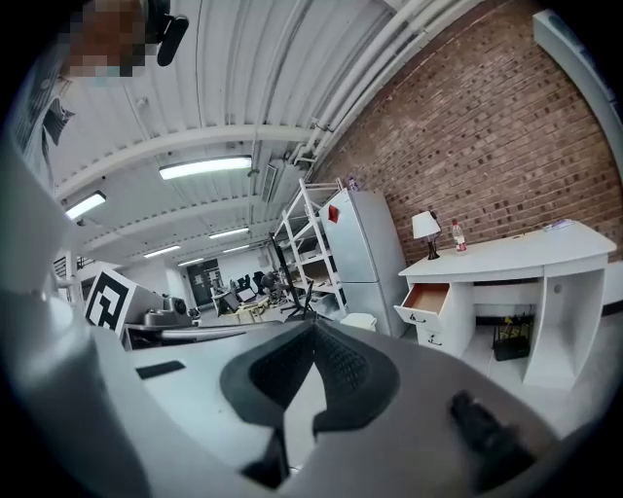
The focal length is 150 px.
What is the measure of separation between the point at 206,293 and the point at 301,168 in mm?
4983

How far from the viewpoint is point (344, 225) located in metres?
1.380

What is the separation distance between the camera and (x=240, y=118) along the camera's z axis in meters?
1.436

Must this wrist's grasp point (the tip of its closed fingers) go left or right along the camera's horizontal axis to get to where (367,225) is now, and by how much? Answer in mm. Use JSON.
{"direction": "right", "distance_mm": 487}

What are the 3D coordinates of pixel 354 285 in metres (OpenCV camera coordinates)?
(0.413, 0.397, 1.442)

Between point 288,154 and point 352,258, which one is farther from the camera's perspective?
point 288,154

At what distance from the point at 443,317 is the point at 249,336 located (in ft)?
3.304

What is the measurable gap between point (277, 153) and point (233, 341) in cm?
294.4

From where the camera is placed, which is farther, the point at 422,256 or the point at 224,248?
the point at 224,248

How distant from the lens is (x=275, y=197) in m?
3.338

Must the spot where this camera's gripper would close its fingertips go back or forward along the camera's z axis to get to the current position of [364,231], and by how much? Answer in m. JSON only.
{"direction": "forward", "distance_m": 1.131}

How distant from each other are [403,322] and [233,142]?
10.446ft

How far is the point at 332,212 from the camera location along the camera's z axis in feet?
4.709

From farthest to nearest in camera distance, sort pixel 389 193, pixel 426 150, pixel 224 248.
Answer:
pixel 224 248 → pixel 389 193 → pixel 426 150

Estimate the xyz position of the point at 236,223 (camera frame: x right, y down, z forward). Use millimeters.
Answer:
(-2588, -771, 4534)

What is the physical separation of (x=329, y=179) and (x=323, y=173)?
0.200 metres

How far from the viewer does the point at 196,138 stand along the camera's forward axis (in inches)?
49.56

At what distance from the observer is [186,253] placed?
158.93 inches

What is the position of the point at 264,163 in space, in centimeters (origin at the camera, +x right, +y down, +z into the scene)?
(-95.3, -158.3, 253.3)

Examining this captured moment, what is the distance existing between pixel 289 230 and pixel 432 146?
7.618 ft

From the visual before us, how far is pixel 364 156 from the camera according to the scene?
164.8 cm

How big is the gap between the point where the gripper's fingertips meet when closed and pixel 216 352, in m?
0.068

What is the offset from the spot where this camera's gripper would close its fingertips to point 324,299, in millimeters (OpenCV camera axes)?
(160, 716, 1970)

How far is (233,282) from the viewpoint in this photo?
4.440 meters

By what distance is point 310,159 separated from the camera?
2231 millimetres

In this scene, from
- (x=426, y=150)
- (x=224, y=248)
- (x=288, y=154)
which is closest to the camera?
(x=426, y=150)
